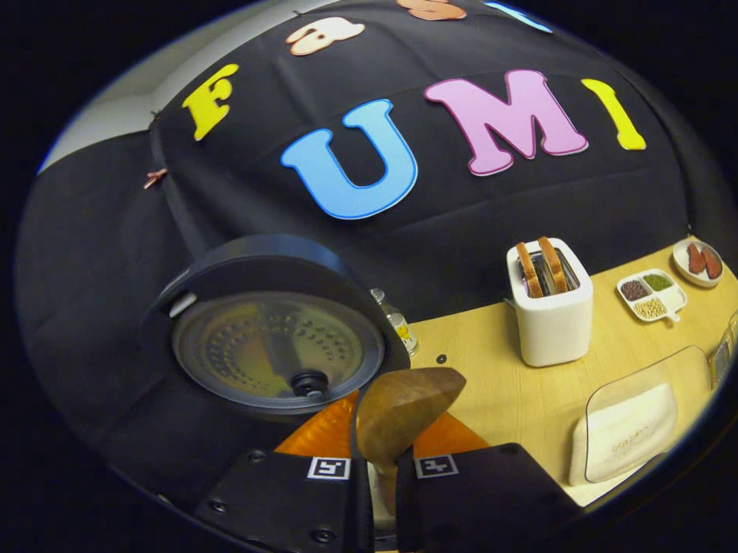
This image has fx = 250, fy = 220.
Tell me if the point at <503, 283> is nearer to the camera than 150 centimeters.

yes

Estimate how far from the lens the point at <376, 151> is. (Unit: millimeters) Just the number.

527

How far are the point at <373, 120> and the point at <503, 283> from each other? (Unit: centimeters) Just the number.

58.9

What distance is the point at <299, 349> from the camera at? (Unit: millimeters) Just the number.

200

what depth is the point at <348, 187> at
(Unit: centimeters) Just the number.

57.5

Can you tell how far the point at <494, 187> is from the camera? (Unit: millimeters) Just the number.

494

